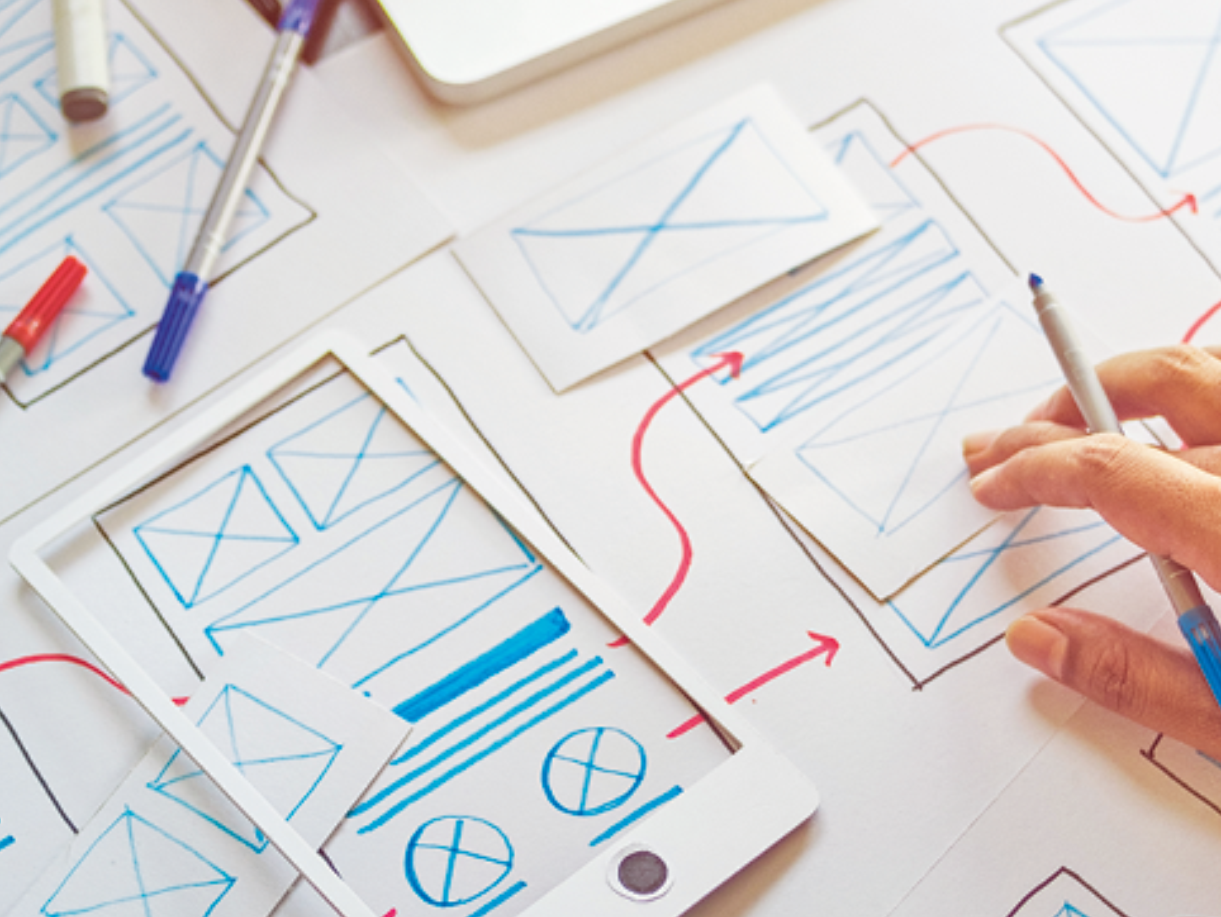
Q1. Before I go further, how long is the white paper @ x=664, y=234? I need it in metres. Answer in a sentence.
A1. The longest side of the white paper @ x=664, y=234 is approximately 0.111 m.

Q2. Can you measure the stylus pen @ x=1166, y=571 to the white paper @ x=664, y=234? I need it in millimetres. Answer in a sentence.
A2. Going straight from the stylus pen @ x=1166, y=571 to the white paper @ x=664, y=234 covers 177 mm.

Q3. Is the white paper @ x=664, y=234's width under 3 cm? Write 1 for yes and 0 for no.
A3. 0

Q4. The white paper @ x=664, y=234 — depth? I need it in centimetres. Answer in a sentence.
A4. In camera coordinates, the white paper @ x=664, y=234 has a depth of 46.0 cm.

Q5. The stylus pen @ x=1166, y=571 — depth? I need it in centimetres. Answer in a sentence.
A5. The camera sees the stylus pen @ x=1166, y=571 at a depth of 40.5 cm.

